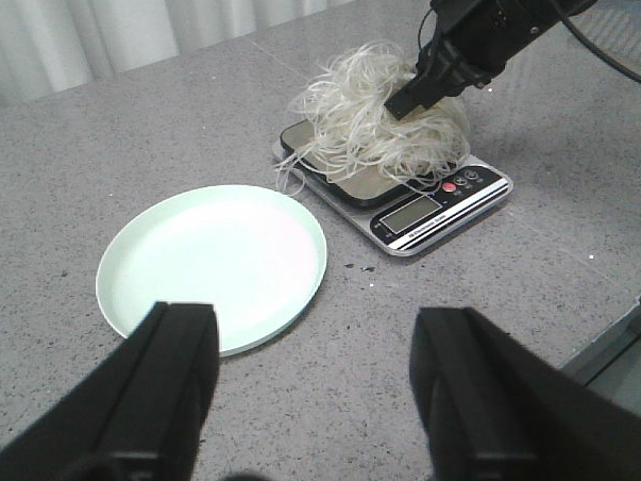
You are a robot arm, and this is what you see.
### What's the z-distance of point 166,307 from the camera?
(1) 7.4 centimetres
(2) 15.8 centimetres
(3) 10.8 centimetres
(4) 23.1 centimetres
(3) 10.8 centimetres

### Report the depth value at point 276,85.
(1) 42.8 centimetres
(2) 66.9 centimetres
(2) 66.9 centimetres

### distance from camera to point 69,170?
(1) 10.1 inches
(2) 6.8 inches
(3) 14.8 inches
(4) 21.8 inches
(4) 21.8 inches

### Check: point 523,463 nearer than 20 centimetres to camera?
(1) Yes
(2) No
(1) Yes

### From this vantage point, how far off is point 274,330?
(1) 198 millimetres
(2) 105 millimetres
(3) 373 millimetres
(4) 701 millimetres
(3) 373 millimetres

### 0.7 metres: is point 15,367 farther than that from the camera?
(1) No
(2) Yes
(1) No

